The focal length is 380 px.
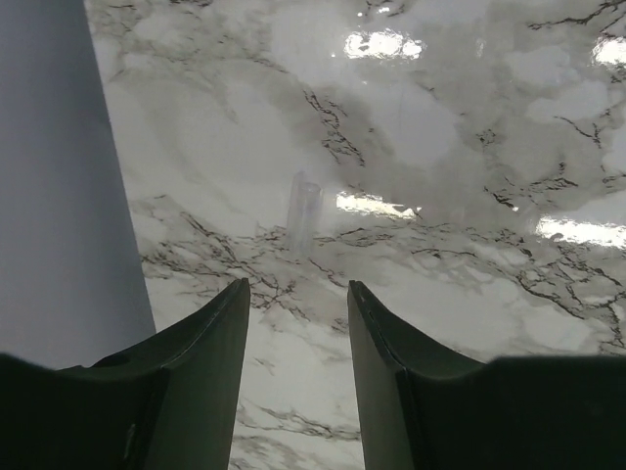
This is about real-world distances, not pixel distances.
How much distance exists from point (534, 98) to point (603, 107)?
0.024m

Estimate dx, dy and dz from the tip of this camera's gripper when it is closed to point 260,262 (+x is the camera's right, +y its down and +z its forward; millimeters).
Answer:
(-26, -5, 76)

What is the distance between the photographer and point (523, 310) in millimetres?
192

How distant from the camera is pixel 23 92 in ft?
0.627

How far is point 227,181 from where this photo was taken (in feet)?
0.677

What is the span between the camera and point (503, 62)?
14.7 centimetres

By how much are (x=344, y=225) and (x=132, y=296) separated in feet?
0.571

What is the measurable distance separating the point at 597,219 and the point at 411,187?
80mm

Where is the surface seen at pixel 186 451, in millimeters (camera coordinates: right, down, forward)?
(-25, 41, 73)

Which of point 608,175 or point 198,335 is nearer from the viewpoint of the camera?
point 198,335

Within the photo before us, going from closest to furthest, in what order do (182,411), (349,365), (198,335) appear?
(182,411) → (198,335) → (349,365)

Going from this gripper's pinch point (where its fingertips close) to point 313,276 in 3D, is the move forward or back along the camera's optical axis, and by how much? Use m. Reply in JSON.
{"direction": "forward", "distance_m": 0.070}

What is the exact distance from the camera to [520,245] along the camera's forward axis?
17.7cm

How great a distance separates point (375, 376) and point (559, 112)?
138 mm

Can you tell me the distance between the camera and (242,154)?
0.196 m

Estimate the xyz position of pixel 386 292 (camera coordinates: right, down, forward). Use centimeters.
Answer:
(3.9, 2.9, 21.0)

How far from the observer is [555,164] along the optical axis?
0.158m

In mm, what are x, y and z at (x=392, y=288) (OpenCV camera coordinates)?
(42, 26, 208)

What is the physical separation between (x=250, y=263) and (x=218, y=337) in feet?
0.445

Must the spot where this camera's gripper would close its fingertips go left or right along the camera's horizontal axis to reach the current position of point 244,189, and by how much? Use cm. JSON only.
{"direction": "left", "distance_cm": 3.2}

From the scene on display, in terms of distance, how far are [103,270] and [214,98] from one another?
0.488 feet

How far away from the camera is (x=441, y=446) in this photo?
45mm

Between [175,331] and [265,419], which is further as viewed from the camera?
[265,419]

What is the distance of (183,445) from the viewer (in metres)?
0.070

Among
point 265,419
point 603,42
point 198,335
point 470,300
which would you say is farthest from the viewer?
point 265,419

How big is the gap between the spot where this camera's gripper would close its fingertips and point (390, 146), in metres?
0.077

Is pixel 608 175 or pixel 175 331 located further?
pixel 608 175
